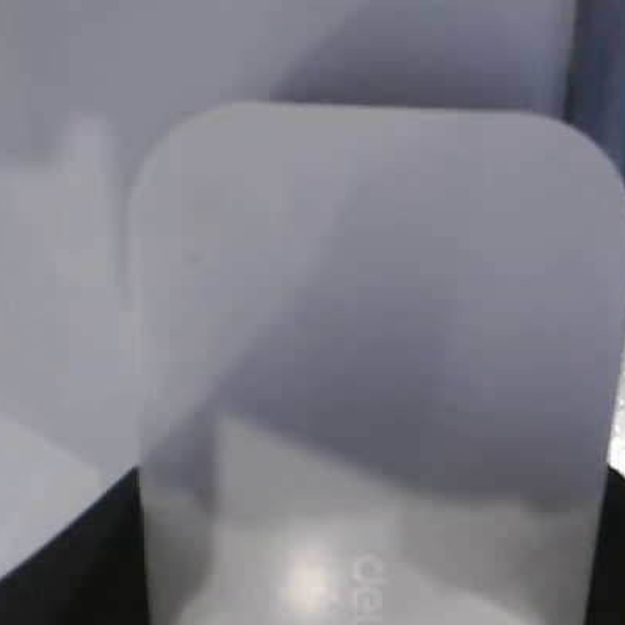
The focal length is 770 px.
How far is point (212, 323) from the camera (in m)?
0.093
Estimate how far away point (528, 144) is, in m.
0.088
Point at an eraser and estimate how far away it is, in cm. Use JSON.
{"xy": [379, 392], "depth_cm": 9.5}
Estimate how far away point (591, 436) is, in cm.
9.7
